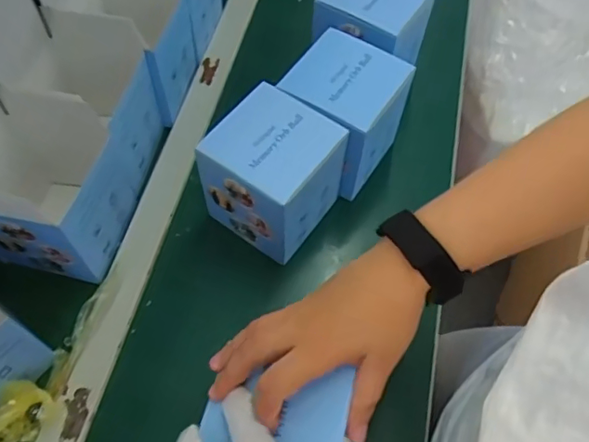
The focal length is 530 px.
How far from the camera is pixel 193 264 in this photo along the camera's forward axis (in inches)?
23.48

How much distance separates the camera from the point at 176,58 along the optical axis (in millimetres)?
612

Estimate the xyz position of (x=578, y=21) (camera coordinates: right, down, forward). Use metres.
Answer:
(0.499, -0.351, 0.938)

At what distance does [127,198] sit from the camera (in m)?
0.567

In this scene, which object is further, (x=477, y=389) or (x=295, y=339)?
(x=477, y=389)

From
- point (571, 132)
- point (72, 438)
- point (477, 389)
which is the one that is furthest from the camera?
point (72, 438)

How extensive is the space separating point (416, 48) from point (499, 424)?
44.6 centimetres

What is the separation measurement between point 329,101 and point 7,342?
0.351m

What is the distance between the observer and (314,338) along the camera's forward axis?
13.60 inches

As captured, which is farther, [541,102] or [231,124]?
[541,102]

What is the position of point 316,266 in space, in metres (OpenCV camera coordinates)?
(0.027, 0.056, 0.667)

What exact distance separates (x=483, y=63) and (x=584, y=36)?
17.1 cm

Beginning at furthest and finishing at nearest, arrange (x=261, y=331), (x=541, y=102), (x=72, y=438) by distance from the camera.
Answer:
1. (x=541, y=102)
2. (x=72, y=438)
3. (x=261, y=331)

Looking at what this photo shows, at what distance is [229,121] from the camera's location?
1.633ft

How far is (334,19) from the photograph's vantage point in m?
0.592

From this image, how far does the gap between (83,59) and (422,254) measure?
0.432 m

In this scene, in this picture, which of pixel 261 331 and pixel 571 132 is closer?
pixel 571 132

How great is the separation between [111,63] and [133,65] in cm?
2.5

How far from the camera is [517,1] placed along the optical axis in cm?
91.4

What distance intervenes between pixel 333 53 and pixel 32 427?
1.497ft

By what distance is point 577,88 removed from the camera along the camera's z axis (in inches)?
37.09

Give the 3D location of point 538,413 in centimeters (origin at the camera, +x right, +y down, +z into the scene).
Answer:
(12.0, 9.5, 26.3)

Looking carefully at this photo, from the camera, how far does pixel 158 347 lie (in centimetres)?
58.0
